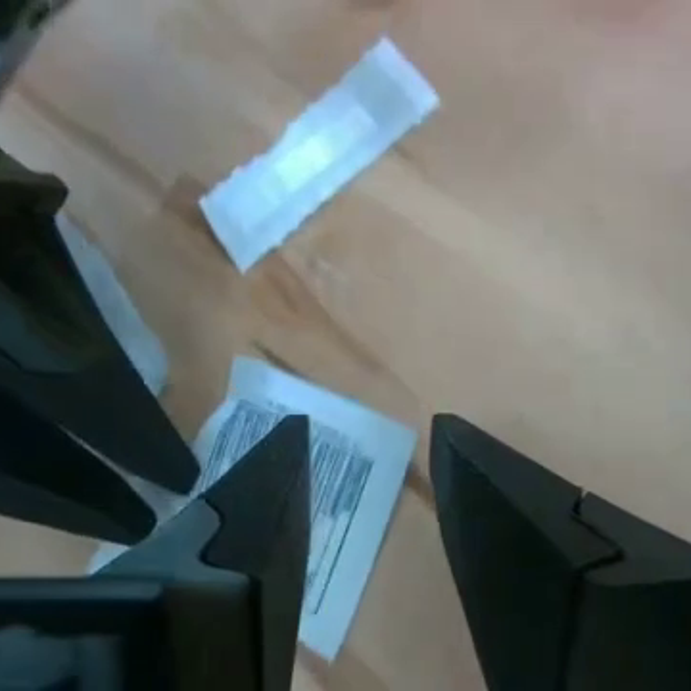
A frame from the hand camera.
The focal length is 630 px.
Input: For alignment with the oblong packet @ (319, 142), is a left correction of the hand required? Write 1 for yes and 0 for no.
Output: 1
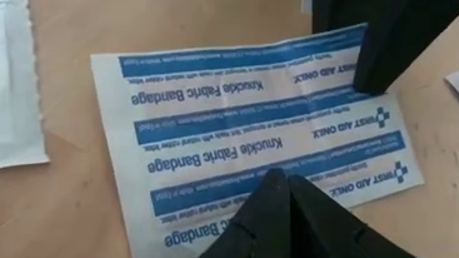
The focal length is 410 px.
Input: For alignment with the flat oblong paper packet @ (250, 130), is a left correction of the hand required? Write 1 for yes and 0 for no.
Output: 1
